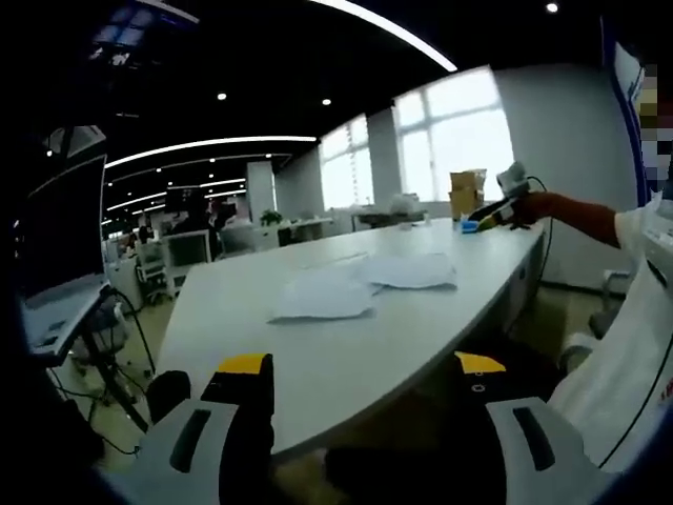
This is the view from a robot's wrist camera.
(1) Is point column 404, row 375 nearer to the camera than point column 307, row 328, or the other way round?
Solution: point column 404, row 375
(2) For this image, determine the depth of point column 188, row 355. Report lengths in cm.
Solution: 25.7 centimeters
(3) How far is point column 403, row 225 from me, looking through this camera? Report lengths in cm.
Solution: 165.6 centimeters
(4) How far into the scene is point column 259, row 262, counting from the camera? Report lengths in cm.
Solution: 90.4 centimeters
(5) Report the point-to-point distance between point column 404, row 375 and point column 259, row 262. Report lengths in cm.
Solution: 83.6 centimeters
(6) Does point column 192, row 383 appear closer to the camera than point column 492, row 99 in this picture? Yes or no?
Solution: yes
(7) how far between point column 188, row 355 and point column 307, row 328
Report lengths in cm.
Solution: 22.1 centimeters
